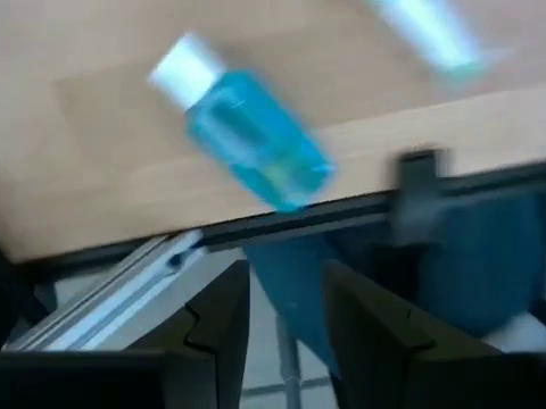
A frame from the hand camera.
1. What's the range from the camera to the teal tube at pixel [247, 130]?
158 millimeters
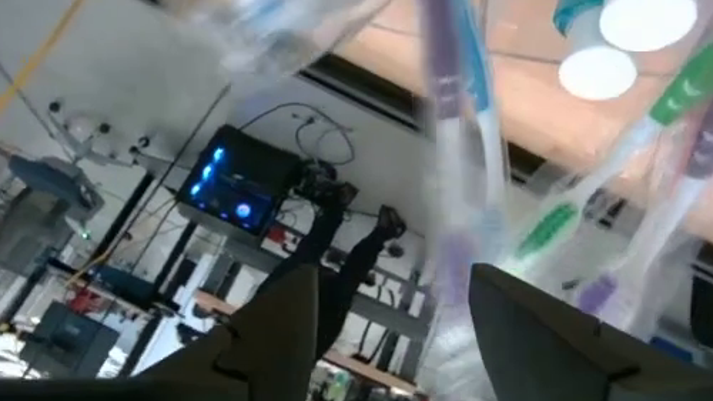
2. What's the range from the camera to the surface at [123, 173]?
3172 millimeters
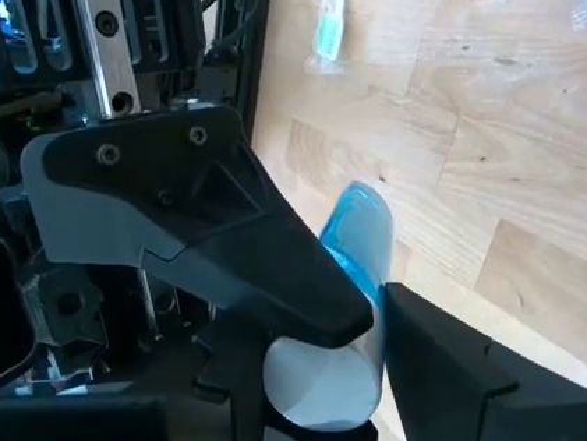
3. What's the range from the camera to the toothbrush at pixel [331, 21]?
343 millimeters
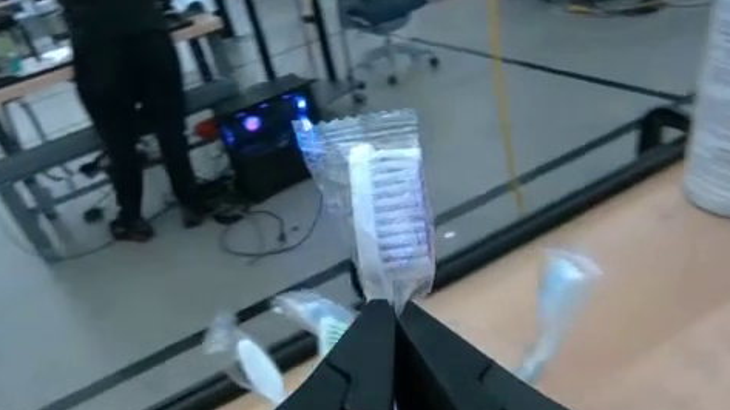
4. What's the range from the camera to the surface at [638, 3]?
3752 millimeters
